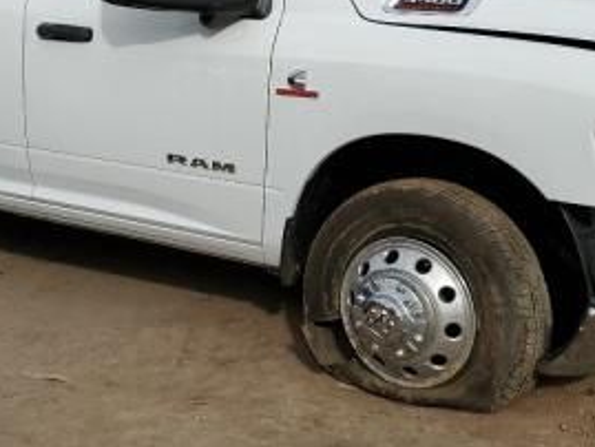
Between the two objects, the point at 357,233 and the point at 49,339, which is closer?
the point at 357,233

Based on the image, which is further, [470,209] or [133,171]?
[133,171]

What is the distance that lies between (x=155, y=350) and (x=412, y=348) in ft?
3.67

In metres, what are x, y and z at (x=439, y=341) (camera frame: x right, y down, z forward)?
(0.45, 0.37, 3.70)

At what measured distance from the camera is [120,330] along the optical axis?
15.0ft

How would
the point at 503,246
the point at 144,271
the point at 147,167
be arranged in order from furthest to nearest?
the point at 144,271 > the point at 147,167 > the point at 503,246

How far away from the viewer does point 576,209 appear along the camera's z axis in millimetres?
3372

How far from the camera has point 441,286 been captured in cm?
367

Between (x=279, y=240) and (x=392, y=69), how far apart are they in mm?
769

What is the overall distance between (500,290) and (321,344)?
0.73 metres

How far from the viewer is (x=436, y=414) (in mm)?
3789

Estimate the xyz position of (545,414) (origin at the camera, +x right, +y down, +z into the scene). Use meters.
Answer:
(0.80, 0.62, 3.81)

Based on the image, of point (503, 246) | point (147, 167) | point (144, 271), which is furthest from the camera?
point (144, 271)

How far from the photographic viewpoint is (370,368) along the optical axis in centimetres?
388

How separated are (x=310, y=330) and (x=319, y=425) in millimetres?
384

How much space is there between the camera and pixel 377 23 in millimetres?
3654

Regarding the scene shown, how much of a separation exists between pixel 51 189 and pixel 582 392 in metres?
2.13

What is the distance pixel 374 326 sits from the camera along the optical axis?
3.77 meters

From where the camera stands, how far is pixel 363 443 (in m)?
3.62

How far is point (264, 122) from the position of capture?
3.87 meters

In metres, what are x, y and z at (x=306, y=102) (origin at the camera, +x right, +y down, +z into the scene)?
(0.03, -0.40, 3.76)

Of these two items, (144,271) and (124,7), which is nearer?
(124,7)

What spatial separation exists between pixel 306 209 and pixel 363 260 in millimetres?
295
